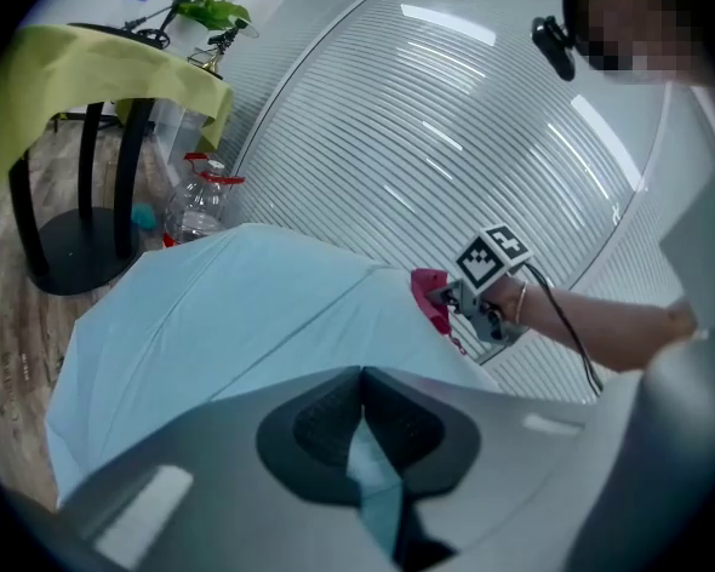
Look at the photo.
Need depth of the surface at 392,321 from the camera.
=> Approximately 7.7 inches
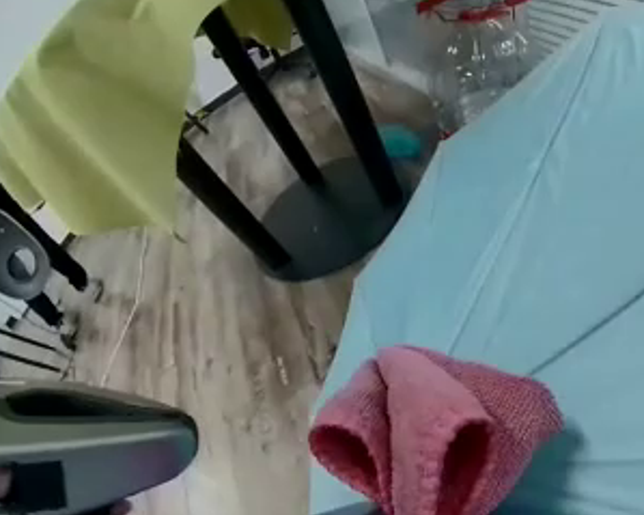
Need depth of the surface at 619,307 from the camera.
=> Approximately 3.1 inches
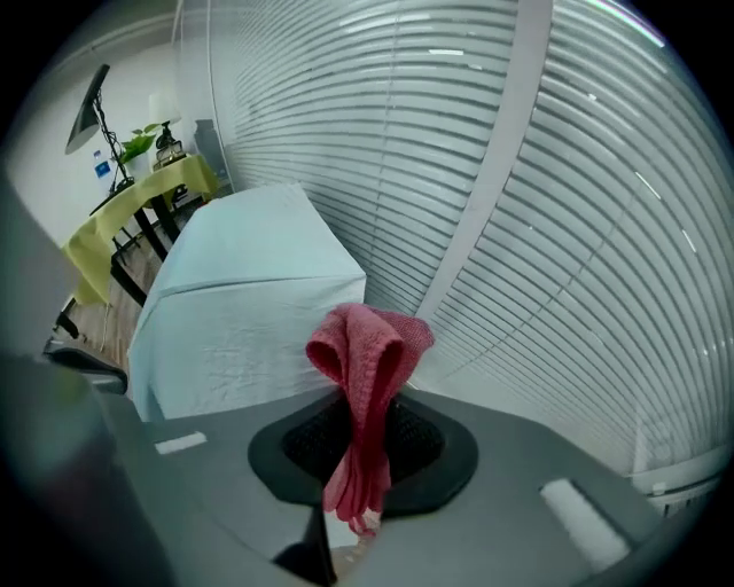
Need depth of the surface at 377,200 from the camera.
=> Approximately 11.8 inches
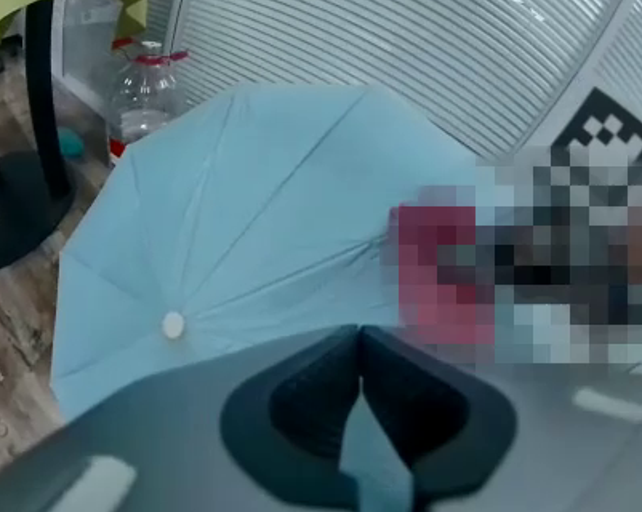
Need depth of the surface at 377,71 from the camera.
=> Approximately 18.4 inches
